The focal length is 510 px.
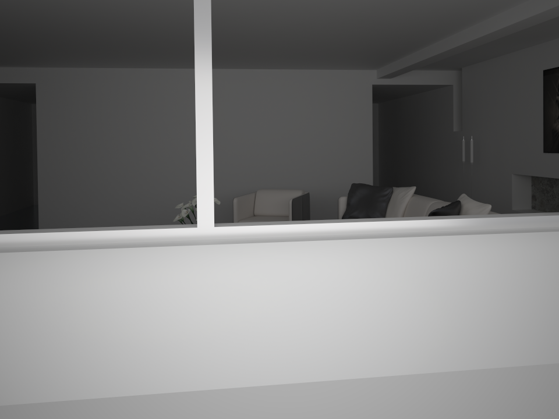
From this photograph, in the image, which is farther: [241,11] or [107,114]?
[107,114]

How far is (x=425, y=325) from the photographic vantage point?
3002 millimetres

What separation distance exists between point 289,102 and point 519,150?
3.43 m

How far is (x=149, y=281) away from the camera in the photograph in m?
2.78

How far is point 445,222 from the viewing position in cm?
260

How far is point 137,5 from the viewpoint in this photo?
4178 mm

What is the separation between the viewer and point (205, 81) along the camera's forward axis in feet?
7.78

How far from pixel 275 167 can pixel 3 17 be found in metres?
4.51

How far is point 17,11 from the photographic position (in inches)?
171

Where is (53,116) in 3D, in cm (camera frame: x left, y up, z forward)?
(340, 140, 766)

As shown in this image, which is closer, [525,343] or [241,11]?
[525,343]

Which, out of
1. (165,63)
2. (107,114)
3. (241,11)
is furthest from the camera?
(107,114)

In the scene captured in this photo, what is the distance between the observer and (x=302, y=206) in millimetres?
6520

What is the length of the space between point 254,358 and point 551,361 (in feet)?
5.78

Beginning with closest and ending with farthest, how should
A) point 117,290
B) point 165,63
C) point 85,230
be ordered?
point 85,230
point 117,290
point 165,63

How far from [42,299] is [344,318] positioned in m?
1.60

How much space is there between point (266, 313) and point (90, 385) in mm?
984

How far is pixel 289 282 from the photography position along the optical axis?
287cm

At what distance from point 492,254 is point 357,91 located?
561 cm

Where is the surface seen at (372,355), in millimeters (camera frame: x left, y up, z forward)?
(-523, -818, 2985)

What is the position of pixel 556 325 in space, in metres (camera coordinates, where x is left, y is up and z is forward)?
(-1.64, -0.68, 3.11)

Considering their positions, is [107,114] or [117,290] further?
[107,114]

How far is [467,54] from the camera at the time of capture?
680 cm
